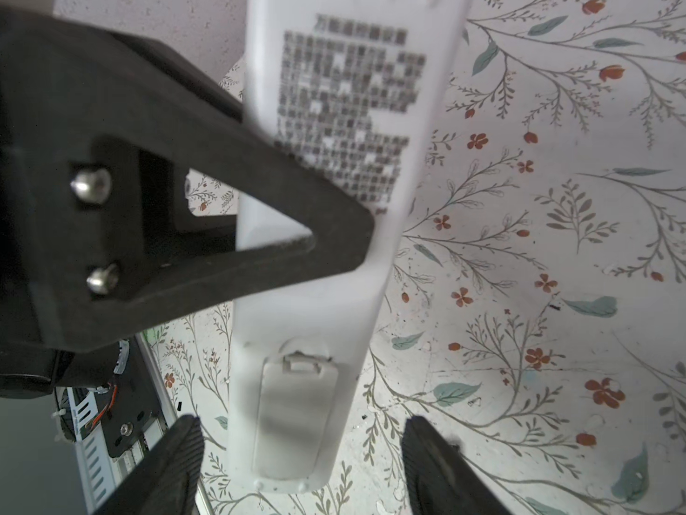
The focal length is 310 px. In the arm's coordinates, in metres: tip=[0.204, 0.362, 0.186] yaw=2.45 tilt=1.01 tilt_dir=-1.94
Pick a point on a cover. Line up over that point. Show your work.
Cover: at (294, 419)
Spot straight below the gripper: (329, 431)
Error right in the image ≈ -0.010 m
Error up in the image ≈ 0.004 m
Image right, in the arm's axes = (cos(yaw), sin(yaw)) = (cos(2.45), sin(2.45)) = (-0.770, 0.638)
Image up, in the arm's axes = (-sin(yaw), cos(yaw)) = (-0.638, -0.770)
Move = error right × image right + error up × image up = -0.010 × (-0.770, 0.638) + 0.004 × (-0.638, -0.770) = (0.005, -0.009) m
Target = tip + move = (0.204, 0.362) + (0.005, -0.009) = (0.209, 0.353) m
Distance to move = √(0.005² + (-0.009)²) = 0.010 m
Lined up to begin with (within 0.02 m)? 0.010 < 0.02, so yes
